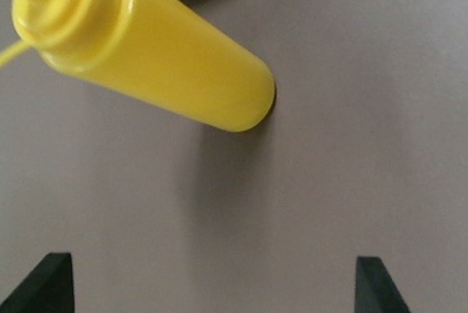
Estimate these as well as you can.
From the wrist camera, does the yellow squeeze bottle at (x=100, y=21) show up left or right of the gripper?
Pretty sure it's left.
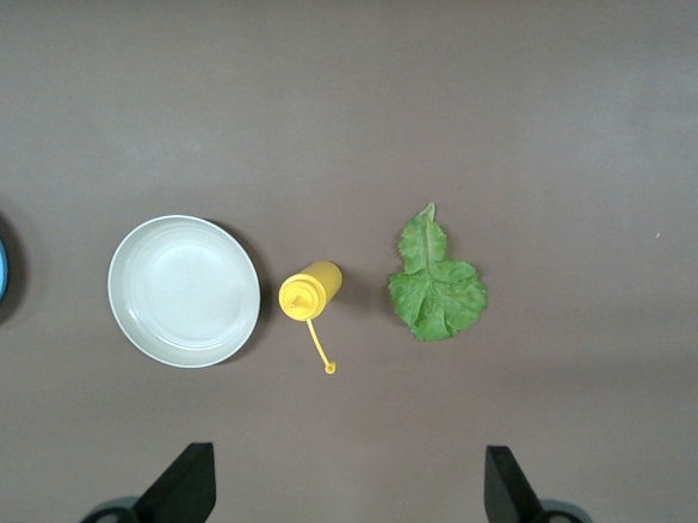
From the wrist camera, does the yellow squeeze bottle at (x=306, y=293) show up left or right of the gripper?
Pretty sure it's left.
